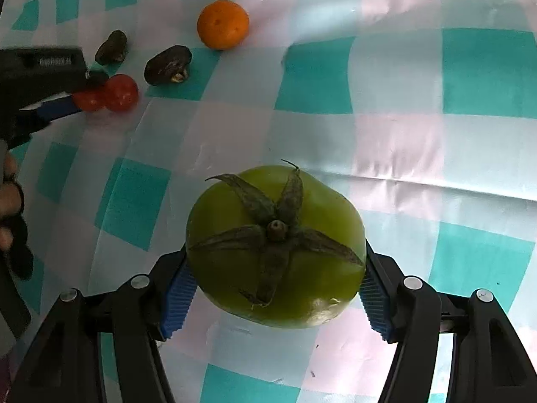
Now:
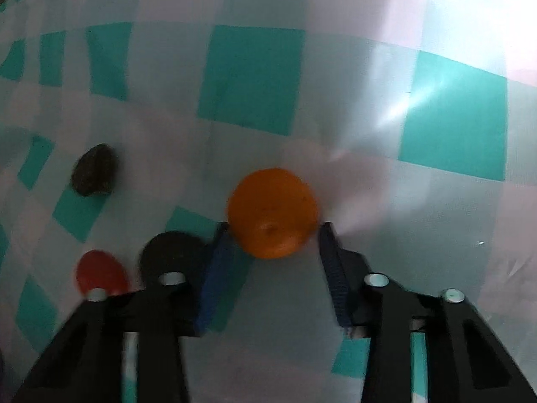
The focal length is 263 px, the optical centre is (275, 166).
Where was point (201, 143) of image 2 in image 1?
[186, 10]
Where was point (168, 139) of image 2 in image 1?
[164, 14]
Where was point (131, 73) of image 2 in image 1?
out of view
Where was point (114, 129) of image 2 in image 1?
[125, 24]
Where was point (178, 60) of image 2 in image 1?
out of view
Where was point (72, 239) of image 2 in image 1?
hidden
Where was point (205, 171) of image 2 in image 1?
[188, 24]
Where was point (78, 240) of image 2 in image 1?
hidden
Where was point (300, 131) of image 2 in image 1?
out of view
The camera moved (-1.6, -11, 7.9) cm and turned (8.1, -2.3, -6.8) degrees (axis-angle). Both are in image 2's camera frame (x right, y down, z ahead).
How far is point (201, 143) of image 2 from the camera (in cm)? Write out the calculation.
Same point in image 1: (186, 10)
Lens distortion: too large to triangulate
Estimated depth ≈ 14.5 cm
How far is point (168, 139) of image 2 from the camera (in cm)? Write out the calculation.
Same point in image 1: (164, 14)
Lens distortion: too large to triangulate
Estimated depth ≈ 15.0 cm
